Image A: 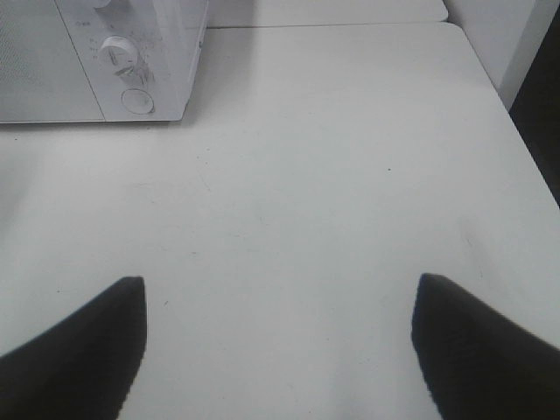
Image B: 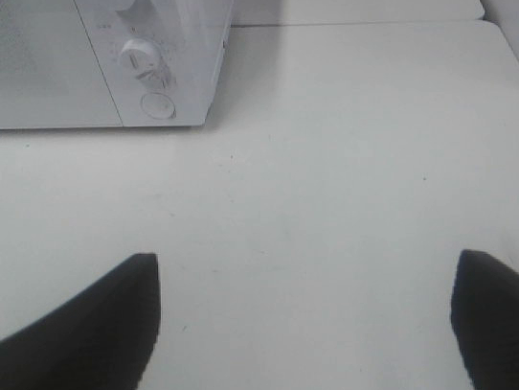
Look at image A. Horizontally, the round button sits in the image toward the left.
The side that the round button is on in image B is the left.
